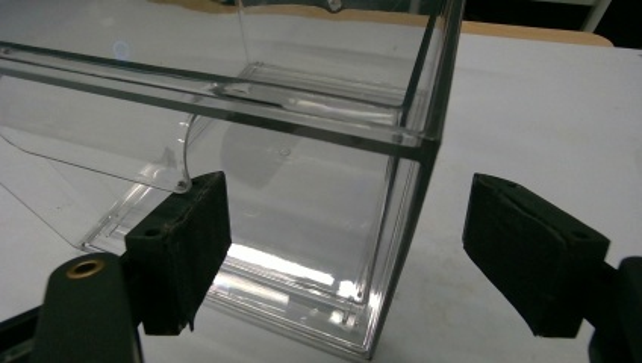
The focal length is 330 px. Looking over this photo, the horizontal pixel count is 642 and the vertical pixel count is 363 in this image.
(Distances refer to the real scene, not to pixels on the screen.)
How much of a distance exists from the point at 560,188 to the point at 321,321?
0.15 meters

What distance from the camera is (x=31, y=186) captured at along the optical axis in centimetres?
13.8

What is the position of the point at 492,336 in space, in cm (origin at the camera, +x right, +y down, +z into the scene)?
(7.1, 6.4, 13.4)

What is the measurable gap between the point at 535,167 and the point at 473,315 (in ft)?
0.35

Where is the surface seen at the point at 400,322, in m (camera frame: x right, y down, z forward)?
(0.034, 0.060, 0.140)

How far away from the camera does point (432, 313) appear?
14.2 cm

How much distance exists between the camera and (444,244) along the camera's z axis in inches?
6.46

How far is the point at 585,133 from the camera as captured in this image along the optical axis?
0.704ft

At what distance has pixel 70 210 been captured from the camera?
0.513ft

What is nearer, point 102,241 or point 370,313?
point 370,313

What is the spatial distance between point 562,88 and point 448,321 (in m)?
0.21

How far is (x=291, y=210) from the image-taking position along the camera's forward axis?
0.18 m

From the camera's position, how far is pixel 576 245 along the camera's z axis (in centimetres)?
6.3

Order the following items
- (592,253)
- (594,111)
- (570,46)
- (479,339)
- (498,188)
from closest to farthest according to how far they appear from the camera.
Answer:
(592,253) → (498,188) → (479,339) → (594,111) → (570,46)

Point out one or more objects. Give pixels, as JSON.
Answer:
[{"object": "clear box", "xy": [303, 173]}]

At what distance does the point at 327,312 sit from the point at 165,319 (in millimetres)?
89

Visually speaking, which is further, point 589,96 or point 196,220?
point 589,96

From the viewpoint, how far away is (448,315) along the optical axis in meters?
0.14
